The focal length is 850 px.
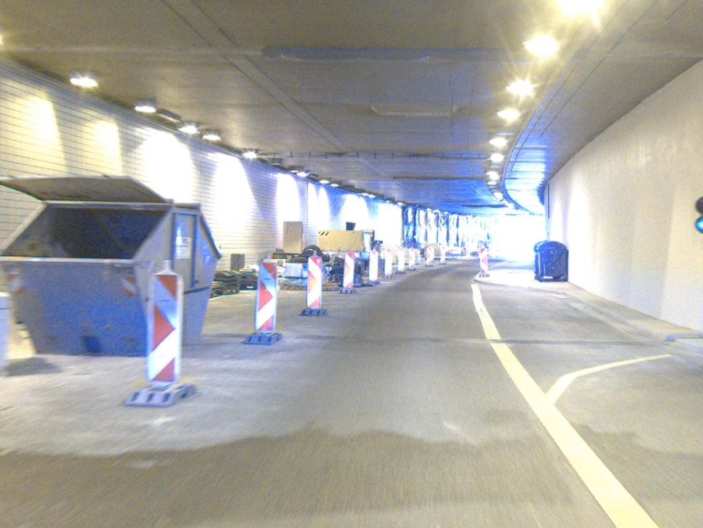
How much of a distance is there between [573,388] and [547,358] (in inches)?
88.5

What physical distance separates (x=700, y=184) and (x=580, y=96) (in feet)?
13.5

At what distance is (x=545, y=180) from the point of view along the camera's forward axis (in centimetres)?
4019

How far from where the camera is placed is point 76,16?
12037 millimetres

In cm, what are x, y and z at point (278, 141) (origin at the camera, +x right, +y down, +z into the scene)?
(-230, -368, 2703)

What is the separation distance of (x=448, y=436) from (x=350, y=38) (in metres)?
7.55

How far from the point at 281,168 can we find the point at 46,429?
29310 mm

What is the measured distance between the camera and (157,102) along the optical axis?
19.3 m

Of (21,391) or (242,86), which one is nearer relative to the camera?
(21,391)

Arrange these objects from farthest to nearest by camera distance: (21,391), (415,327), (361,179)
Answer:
1. (361,179)
2. (415,327)
3. (21,391)

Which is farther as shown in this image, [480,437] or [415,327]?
[415,327]

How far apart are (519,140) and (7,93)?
1351cm

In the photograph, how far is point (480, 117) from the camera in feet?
66.9

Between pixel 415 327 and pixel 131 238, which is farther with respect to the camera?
pixel 415 327

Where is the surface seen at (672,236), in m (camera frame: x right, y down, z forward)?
(6.02, -0.49, 15.46)

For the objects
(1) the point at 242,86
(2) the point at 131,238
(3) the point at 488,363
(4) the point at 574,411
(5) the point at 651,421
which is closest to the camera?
(5) the point at 651,421

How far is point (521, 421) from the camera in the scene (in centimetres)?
739

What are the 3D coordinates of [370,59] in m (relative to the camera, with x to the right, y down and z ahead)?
(0.32, -3.14, 13.59)

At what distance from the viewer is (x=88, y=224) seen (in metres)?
13.2

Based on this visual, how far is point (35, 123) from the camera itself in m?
15.8

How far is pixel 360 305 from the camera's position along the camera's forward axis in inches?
801

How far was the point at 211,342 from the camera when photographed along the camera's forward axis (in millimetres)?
12914

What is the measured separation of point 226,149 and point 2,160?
13649mm
